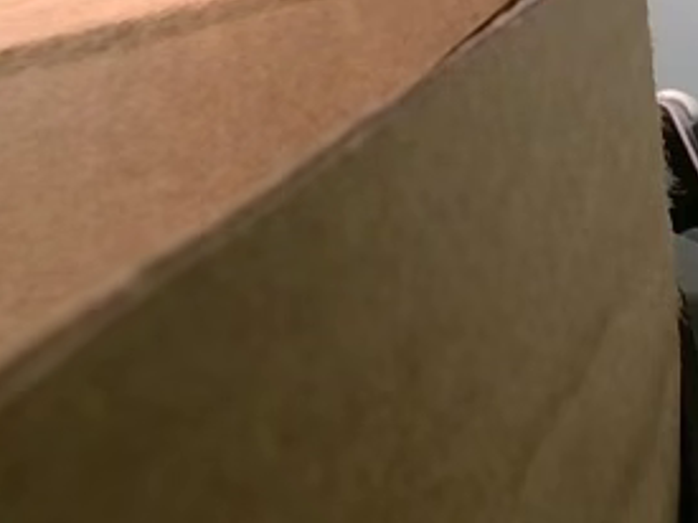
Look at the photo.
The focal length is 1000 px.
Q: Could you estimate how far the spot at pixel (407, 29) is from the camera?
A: The camera is 0.061 m from the spot at pixel (407, 29).
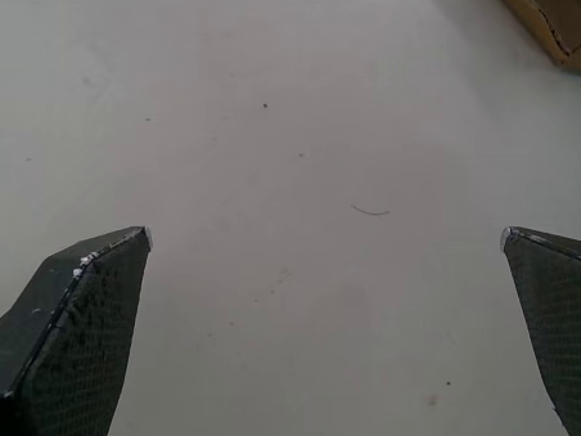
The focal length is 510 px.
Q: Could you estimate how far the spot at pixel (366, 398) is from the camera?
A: The camera is 0.115 m from the spot at pixel (366, 398).
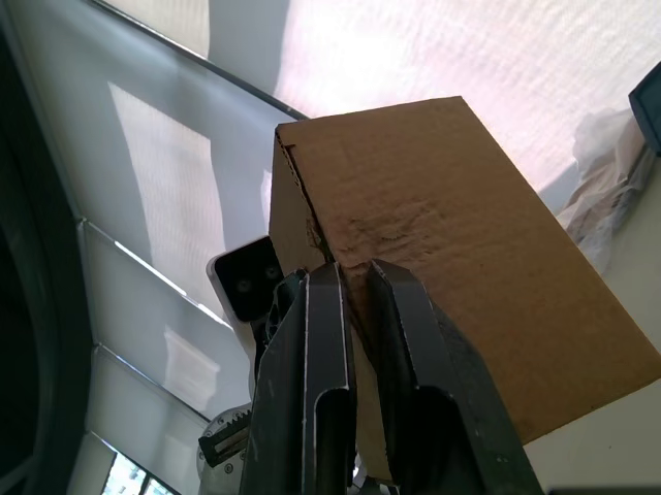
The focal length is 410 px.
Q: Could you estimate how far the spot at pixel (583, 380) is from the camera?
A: The camera is 0.098 m from the spot at pixel (583, 380).
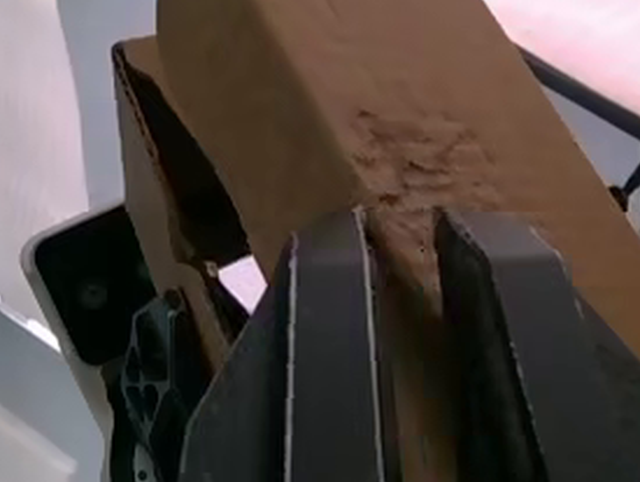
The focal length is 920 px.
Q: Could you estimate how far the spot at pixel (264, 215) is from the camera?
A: The camera is 0.128 m from the spot at pixel (264, 215).
